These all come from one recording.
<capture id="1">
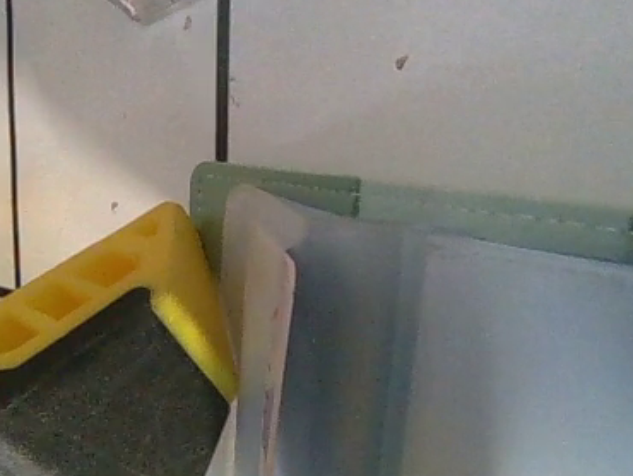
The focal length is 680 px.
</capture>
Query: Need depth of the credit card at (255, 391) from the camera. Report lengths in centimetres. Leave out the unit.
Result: 13.0
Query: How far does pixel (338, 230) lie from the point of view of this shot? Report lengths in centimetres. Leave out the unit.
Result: 12.2
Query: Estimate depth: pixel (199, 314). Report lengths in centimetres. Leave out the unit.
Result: 11.9
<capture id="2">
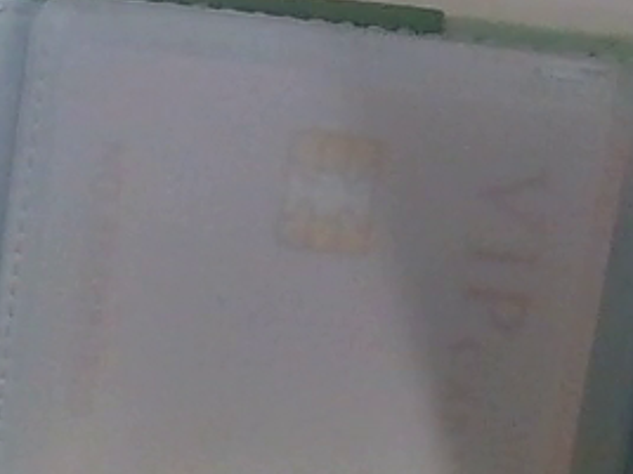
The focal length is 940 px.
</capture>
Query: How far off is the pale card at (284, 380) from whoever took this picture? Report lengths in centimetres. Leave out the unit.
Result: 8.7
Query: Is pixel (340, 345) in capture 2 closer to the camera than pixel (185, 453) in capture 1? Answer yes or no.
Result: Yes.
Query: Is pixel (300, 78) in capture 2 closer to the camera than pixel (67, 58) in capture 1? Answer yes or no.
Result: Yes.
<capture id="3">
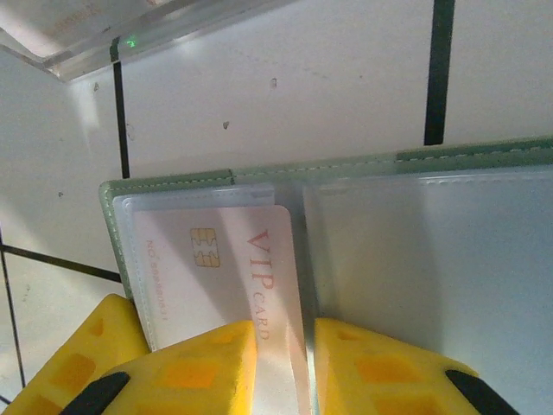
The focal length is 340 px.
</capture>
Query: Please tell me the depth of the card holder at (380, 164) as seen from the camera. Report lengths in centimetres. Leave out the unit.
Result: 7.9
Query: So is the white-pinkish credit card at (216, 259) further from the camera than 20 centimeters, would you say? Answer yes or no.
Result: No.
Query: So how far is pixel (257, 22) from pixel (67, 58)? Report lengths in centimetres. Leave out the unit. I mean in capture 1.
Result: 7.4
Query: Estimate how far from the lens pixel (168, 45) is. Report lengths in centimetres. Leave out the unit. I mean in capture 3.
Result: 10.3
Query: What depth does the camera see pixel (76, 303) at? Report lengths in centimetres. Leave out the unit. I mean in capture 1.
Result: 11.3
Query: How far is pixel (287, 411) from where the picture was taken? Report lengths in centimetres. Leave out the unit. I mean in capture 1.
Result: 13.2
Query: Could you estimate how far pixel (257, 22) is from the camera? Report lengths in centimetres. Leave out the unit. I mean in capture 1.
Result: 13.9
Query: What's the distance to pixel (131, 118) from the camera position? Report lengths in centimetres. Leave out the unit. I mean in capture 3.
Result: 11.6
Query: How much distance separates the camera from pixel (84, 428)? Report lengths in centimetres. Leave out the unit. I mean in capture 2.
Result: 8.6
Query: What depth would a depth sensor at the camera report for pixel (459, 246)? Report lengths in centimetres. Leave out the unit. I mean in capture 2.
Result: 8.8
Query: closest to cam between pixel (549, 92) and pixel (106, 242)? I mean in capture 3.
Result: pixel (549, 92)
